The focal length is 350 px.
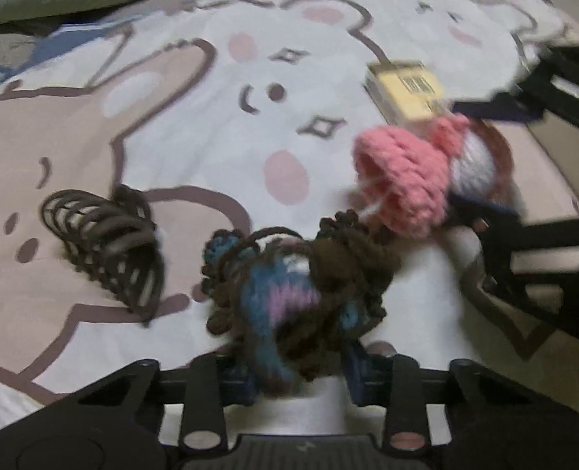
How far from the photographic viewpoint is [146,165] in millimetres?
247

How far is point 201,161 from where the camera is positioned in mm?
243

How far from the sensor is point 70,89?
303mm

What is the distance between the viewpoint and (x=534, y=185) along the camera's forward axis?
220 mm

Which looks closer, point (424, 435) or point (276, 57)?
point (424, 435)

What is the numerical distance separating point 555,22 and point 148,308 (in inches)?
26.12

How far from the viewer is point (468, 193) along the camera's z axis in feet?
0.532

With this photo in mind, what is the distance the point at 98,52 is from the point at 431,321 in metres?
0.424

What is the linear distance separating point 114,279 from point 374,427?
16.1cm

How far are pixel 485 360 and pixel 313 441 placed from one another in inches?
5.94

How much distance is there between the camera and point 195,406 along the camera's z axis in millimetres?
73

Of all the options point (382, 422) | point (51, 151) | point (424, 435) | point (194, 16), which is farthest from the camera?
point (194, 16)

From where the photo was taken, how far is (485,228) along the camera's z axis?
148mm

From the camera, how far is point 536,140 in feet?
0.800

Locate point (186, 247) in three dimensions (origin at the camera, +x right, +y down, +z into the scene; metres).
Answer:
(-0.065, 0.007, 0.212)

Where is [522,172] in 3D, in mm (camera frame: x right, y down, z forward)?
(182, -52, 226)

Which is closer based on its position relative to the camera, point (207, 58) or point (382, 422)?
point (382, 422)
